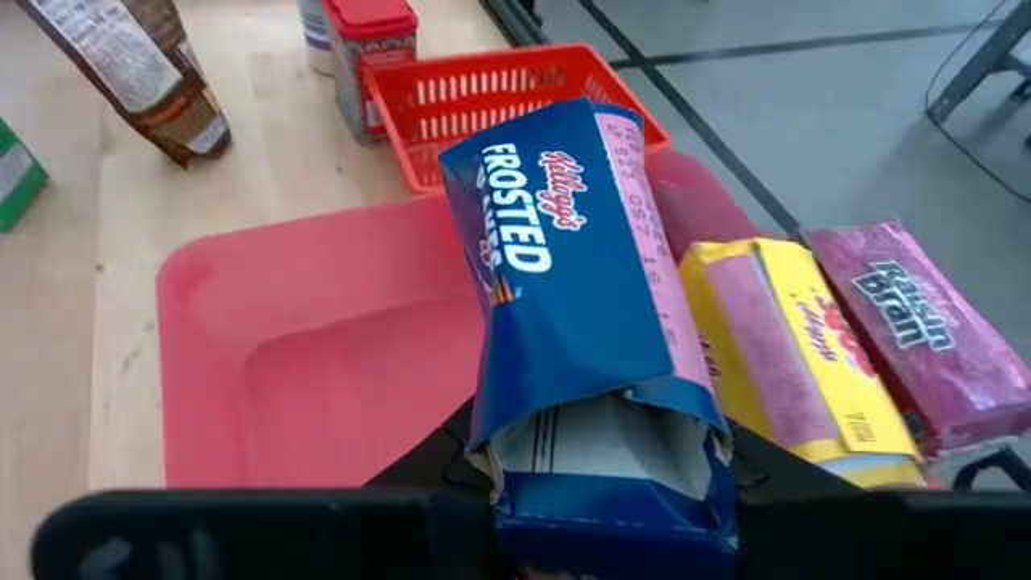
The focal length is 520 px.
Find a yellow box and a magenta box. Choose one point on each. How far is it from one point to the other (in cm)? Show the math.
Yellow box: at (799, 348), depth ≈ 12.4 cm
Magenta box: at (919, 323), depth ≈ 13.9 cm
Difference in the image plane ≈ 4.1 cm
Depth difference = 13.9 - 12.4 = 1.5 cm
Distance = √(difference in the image plane² + depth difference²) = √(4.1² + 1.5²) = 4.4 cm
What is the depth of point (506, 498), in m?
0.063
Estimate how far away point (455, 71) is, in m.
0.322
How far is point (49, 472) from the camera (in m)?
0.208
